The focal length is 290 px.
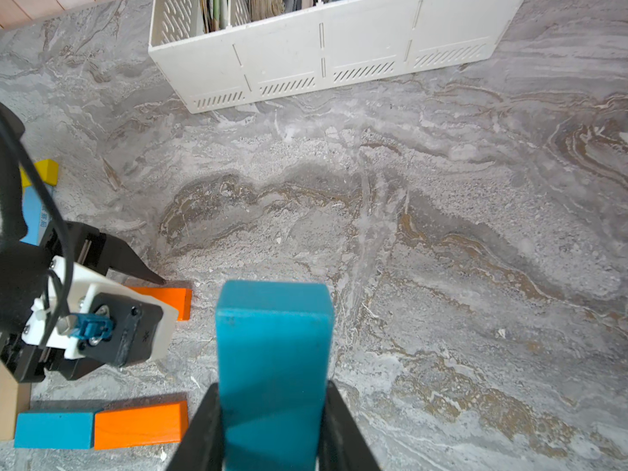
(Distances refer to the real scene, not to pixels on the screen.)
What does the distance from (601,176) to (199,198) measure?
375mm

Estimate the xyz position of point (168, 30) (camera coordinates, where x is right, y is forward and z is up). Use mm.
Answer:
(-159, 296, 209)

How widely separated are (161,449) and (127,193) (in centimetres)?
26.1

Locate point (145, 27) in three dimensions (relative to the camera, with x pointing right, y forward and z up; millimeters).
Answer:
(-249, 396, 288)

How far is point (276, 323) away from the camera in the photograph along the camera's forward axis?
0.070 metres

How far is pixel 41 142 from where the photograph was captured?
36.3 centimetres

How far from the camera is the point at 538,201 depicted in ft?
0.936

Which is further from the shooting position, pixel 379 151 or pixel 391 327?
pixel 379 151

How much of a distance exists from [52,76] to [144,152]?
23.8 cm

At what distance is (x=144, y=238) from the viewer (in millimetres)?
310

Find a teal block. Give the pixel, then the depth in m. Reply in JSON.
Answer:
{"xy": [275, 338], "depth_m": 0.071}

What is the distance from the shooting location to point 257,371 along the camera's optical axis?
74mm

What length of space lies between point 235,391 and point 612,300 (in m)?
0.311

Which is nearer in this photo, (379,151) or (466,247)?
(466,247)

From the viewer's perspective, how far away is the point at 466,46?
299mm

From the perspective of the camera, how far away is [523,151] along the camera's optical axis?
11.70 inches

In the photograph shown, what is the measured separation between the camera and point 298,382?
7.6cm

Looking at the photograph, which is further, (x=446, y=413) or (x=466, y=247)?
(x=466, y=247)
